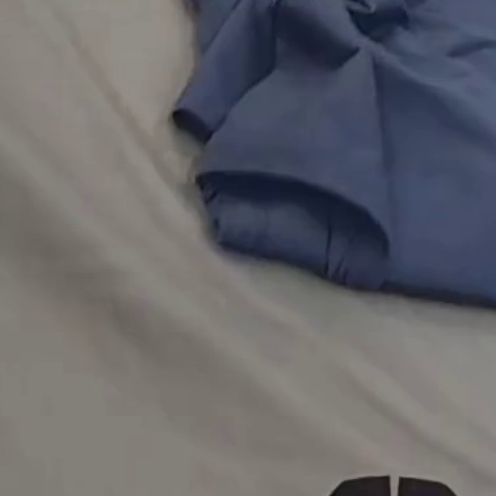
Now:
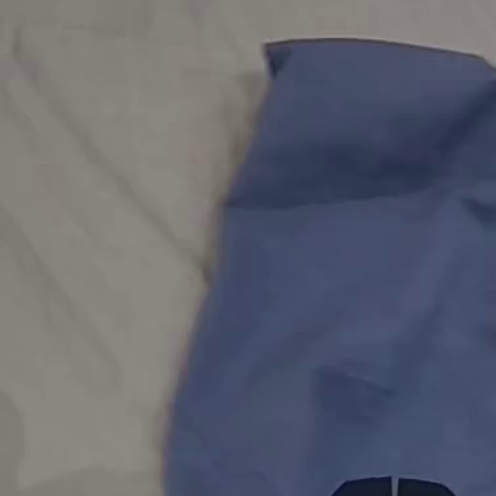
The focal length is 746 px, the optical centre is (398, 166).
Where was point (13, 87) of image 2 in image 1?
out of view
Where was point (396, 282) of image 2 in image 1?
out of view
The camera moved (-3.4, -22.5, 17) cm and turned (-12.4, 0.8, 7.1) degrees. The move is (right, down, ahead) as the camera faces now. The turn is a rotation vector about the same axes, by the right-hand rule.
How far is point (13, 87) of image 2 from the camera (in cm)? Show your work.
In image 1: out of view, so can't triangulate
Depth by eye ≈ 22.4 cm
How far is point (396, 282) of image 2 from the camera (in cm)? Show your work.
In image 1: out of view, so can't triangulate
Depth by eye ≈ 20.9 cm
